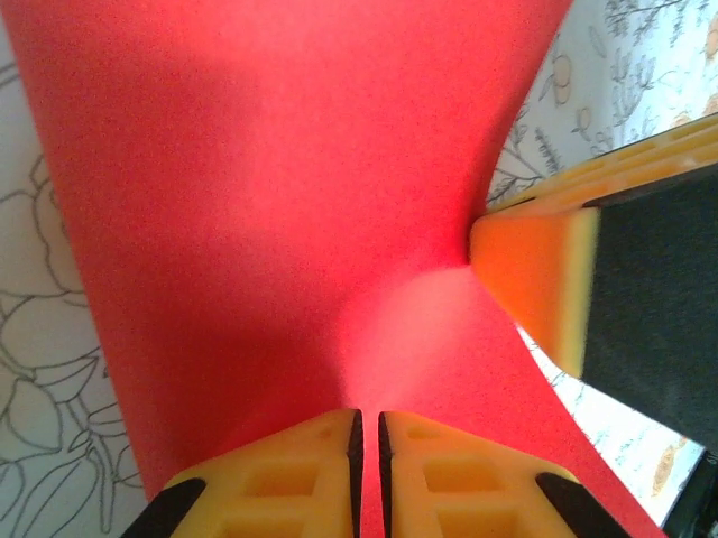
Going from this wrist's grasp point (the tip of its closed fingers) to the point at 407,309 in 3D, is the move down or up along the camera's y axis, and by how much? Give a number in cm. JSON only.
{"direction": "up", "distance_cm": 2.5}

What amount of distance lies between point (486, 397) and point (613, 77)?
11.5 cm

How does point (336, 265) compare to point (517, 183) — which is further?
point (517, 183)

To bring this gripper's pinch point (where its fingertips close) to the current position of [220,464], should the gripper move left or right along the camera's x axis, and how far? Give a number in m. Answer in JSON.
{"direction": "left", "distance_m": 0.024}

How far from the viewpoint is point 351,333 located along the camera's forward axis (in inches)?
3.51

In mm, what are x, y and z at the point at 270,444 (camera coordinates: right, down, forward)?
(-16, 30, 74)

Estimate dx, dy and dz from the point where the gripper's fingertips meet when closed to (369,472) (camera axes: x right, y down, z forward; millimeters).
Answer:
(0, 13, 7)

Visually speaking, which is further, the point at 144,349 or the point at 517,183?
the point at 517,183

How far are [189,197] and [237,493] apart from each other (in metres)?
0.04

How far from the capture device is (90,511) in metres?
0.07

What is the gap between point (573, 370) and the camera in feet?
0.28

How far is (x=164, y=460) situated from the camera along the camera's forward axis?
2.81 inches

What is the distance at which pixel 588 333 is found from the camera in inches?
3.25

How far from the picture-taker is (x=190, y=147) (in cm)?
6.3

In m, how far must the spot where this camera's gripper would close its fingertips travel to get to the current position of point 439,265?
0.04

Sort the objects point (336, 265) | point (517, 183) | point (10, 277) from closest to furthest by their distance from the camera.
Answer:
point (10, 277), point (336, 265), point (517, 183)

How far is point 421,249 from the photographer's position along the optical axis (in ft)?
0.32

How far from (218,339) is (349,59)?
0.05m

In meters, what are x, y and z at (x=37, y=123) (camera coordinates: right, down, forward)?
(-0.042, -0.019, 0.055)

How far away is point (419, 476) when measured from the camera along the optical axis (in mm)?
64

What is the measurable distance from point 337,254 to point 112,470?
0.05m

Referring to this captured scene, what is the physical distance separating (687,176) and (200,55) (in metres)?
0.08

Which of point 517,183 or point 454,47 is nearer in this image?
point 454,47

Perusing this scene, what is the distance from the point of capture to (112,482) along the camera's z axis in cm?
7.0

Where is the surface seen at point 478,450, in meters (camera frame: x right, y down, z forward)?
(0.019, 0.029, 0.071)

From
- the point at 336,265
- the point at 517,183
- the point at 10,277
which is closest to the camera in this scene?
the point at 10,277
